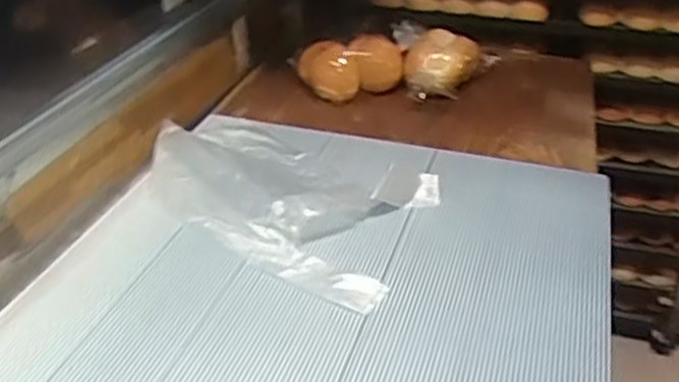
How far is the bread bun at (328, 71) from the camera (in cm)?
127.6
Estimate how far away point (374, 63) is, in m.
1.238
